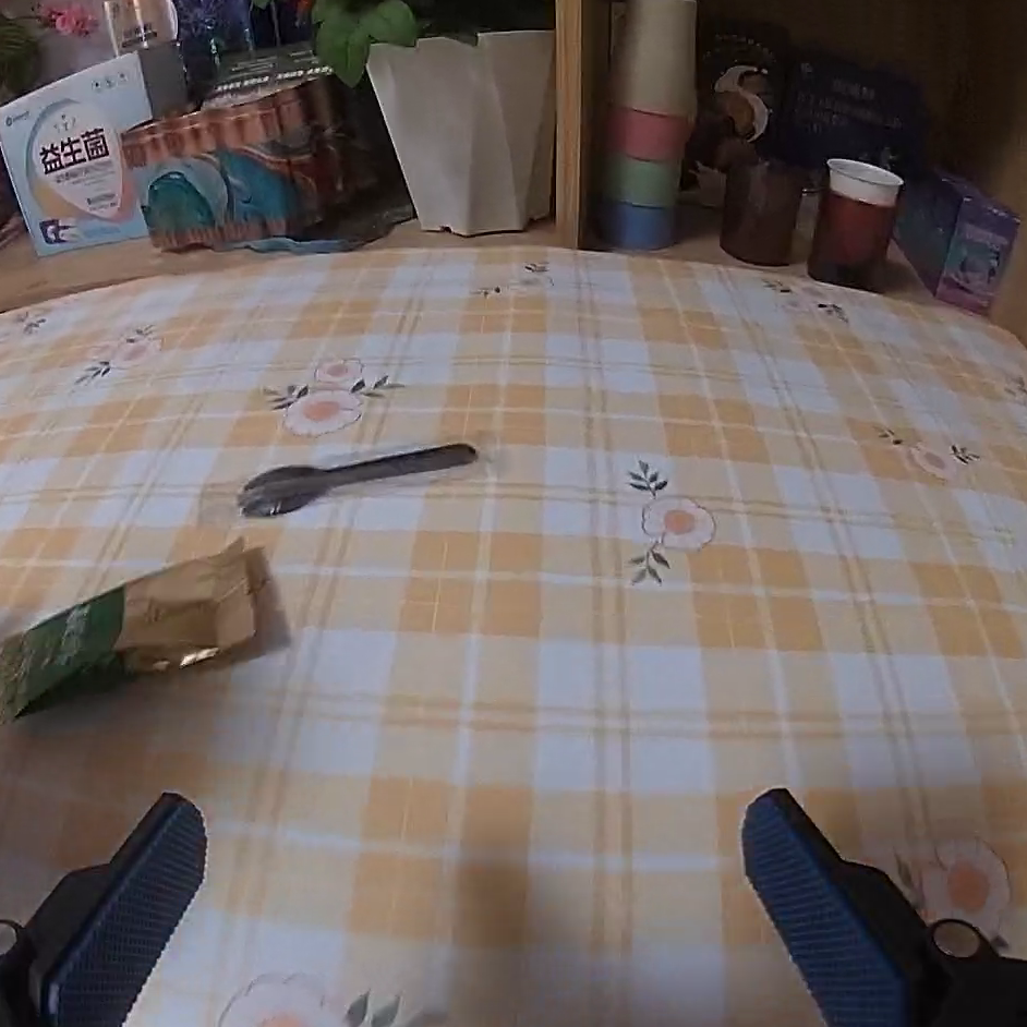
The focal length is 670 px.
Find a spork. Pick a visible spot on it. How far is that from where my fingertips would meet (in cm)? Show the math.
Where the fingertips would meet: pixel (482, 799), depth ≈ 12.9 cm
Spork: pixel (357, 476), depth ≈ 28.3 cm
Ahead = object depth − fingertip depth = 28.3 − 12.9 = 15.4 cm
Right of the fingertips ≈ -5.3 cm
Down from the fingertips ≈ -9.5 cm
Distance = √(ahead² + right² + down²) = √(15.4² + (-5.3)² + (-9.5)²) = 18.9 cm
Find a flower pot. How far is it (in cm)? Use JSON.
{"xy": [463, 122], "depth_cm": 42.8}
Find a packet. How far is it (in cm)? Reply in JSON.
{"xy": [139, 633], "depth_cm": 22.2}
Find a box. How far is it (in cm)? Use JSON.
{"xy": [73, 167], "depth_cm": 55.7}
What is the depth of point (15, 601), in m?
0.251
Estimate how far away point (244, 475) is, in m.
0.290
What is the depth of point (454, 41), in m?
0.360
